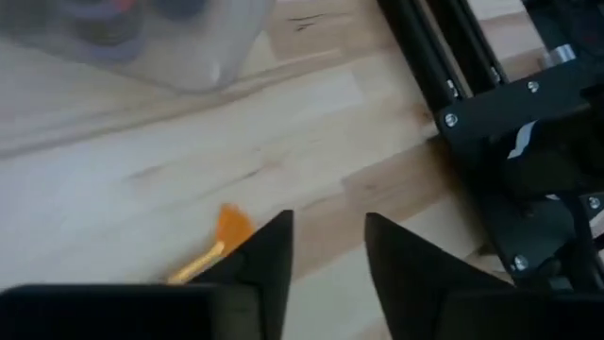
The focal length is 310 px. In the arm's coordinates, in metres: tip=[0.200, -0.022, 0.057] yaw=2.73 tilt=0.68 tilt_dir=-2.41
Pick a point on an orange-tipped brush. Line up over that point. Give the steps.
Orange-tipped brush: at (236, 226)
Spot straight below the gripper: (278, 233)
Gap right in the image ≈ -0.025 m
Gap up in the image ≈ 0.003 m
Image right, in the arm's axes = (cos(yaw), sin(yaw)) = (cos(2.73), sin(2.73)) = (-0.916, 0.400)
Image up, in the arm's axes = (-sin(yaw), cos(yaw)) = (-0.400, -0.916)
Move = gap right × image right + gap up × image up = -0.025 × (-0.916, 0.400) + 0.003 × (-0.400, -0.916) = (0.022, -0.013) m
New position = tip + move = (0.200, -0.022) + (0.022, -0.013) = (0.222, -0.035) m
Length of the move = √(0.022² + (-0.013)²) = 0.026 m
Lined up already (within 0.02 m)? 0.026 ≥ 0.02, so no
